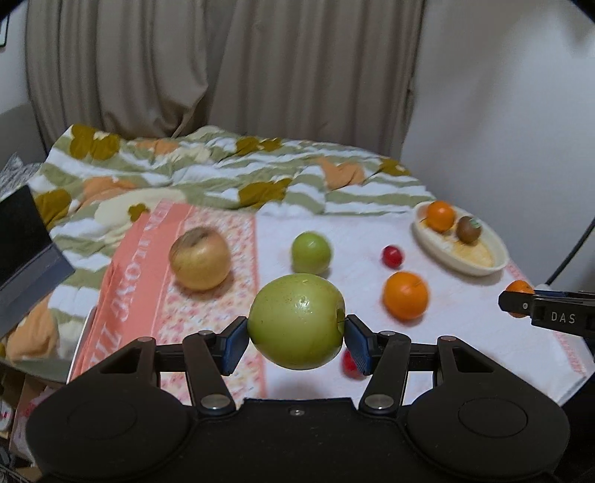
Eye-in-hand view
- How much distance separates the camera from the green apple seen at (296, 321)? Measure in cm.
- Approximately 12.6cm.
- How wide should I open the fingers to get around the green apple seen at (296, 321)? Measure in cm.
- Around 4.9cm across.
